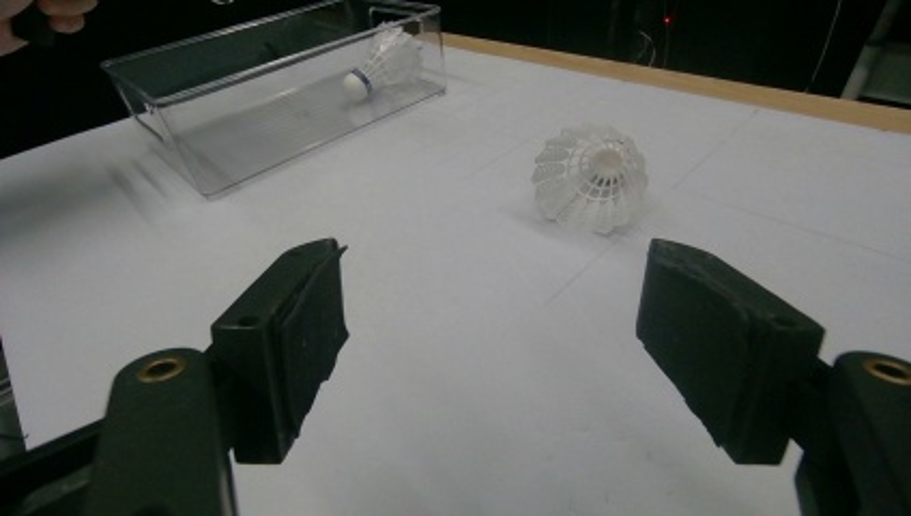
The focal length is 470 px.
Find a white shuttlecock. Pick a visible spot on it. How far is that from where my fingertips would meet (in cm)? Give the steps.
Where the fingertips would meet: at (488, 273), depth ≈ 11.0 cm
White shuttlecock: at (589, 177), depth ≈ 26.0 cm
Ahead = object depth − fingertip depth = 26.0 − 11.0 = 15.0 cm
Right of the fingertips ≈ 6.9 cm
Down from the fingertips ≈ -4.9 cm
Distance = √(ahead² + right² + down²) = √(15.0² + 6.9² + (-4.9)²) = 17.2 cm
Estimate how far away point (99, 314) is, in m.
0.26
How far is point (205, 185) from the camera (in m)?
0.34
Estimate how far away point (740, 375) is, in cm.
7.2
